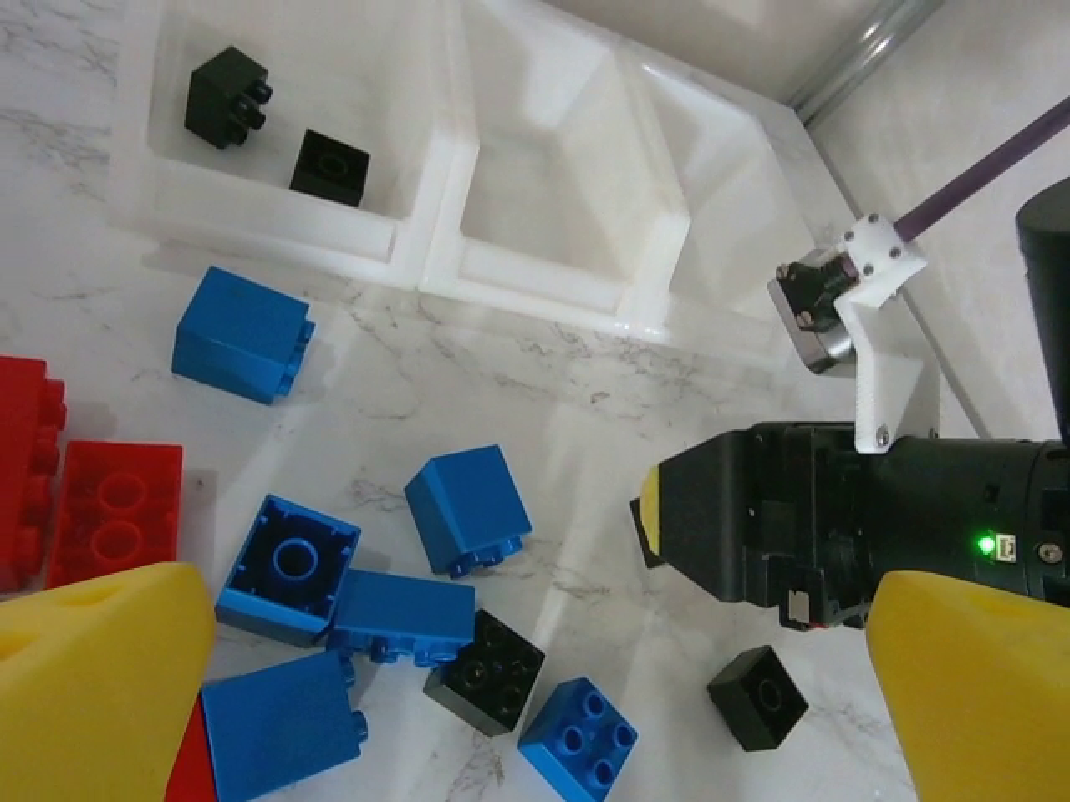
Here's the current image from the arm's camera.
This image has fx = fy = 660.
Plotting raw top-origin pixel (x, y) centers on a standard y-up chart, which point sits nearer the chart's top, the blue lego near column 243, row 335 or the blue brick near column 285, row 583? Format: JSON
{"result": "the blue brick"}
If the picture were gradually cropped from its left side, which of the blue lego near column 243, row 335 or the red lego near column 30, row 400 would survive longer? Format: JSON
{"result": "the blue lego"}
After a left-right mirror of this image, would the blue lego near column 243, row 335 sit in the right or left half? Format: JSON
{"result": "right"}
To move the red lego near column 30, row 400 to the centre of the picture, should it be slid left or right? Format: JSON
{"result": "right"}
